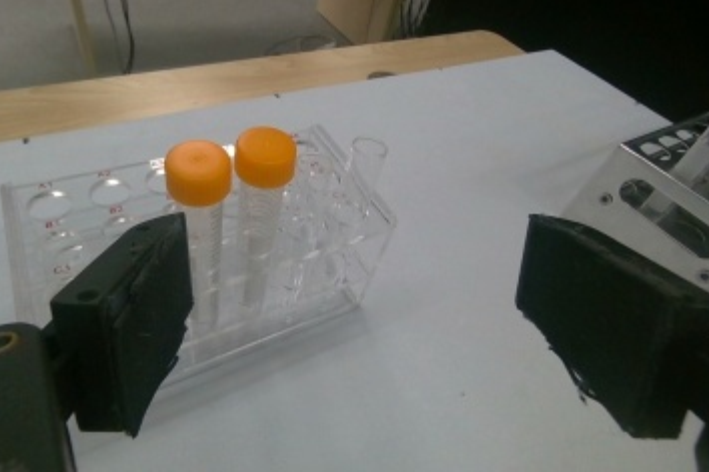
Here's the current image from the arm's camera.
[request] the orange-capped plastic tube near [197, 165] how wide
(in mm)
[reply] 20 mm.
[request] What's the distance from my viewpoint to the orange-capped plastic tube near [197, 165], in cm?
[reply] 13.6 cm.
